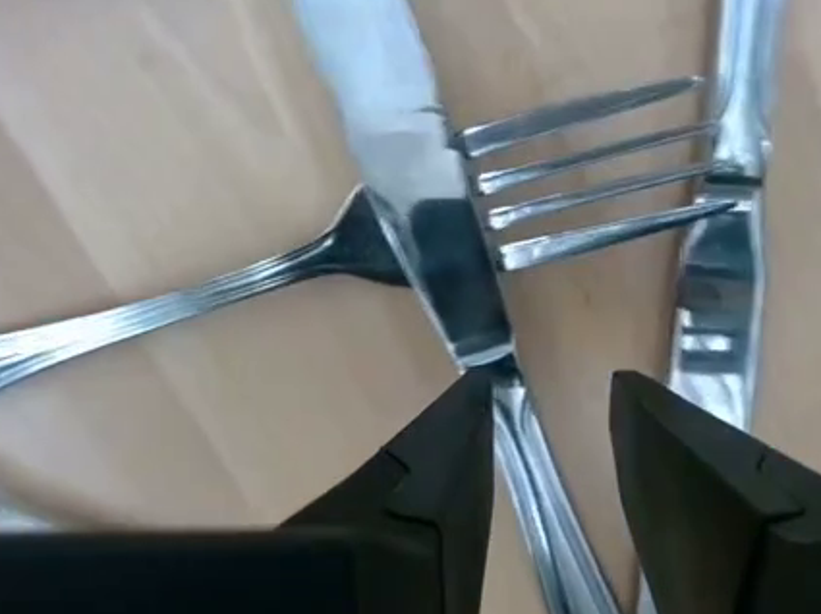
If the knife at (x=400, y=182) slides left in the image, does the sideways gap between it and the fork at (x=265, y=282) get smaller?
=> yes
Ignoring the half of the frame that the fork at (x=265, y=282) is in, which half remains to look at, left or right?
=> right
